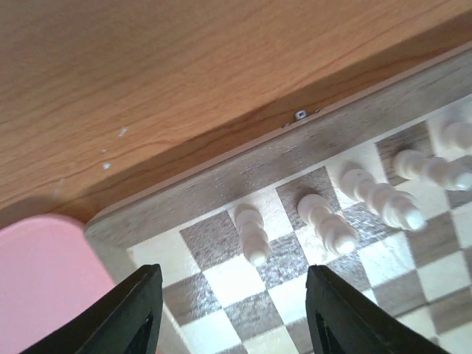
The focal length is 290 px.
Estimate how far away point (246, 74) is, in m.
0.171
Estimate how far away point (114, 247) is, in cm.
16.9
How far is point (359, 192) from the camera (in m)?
0.150
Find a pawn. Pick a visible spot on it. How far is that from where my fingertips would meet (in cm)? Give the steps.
Where the fingertips would meet: at (235, 282), depth: about 9.5 cm
Pawn: at (340, 237), depth: about 12.2 cm
Forward = object depth - fingertip depth = 12.2 - 9.5 = 2.7 cm
Right of the fingertips: about 4.5 cm
Down from the fingertips: about -0.9 cm
Straight-line distance = sqrt(forward^2 + right^2 + down^2) = sqrt(2.7^2 + 4.5^2 + (-0.9)^2) = 5.3 cm
